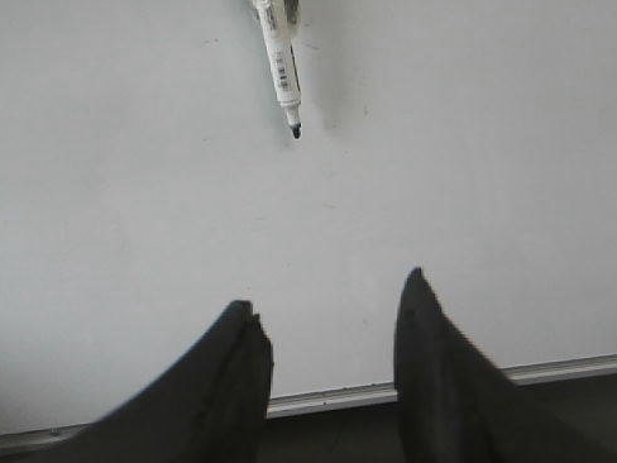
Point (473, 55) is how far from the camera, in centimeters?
Close to 37.6 centimeters.

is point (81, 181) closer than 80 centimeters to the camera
Yep

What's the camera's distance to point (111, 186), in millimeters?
Close to 402 millimeters.

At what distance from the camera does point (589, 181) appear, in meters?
I'd say 0.417 meters.

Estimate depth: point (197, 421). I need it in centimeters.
Close to 7.5 centimeters.

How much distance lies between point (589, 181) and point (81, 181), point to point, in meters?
Approximately 0.336 meters.

